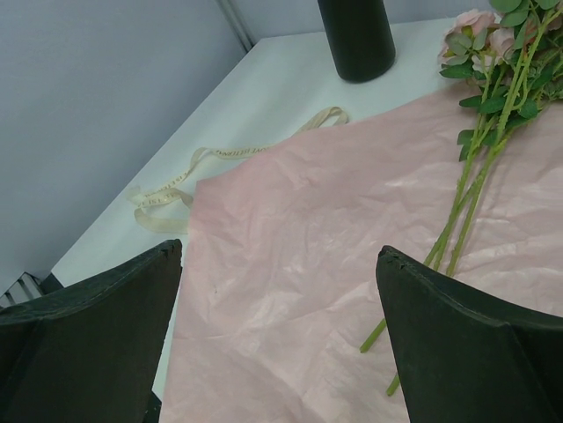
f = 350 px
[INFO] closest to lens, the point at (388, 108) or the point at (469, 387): The point at (469, 387)
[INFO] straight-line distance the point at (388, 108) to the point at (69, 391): 50 cm
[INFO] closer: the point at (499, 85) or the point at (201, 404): The point at (201, 404)
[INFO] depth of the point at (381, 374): 29 cm
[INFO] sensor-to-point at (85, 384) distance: 8 cm
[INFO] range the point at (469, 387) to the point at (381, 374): 25 cm
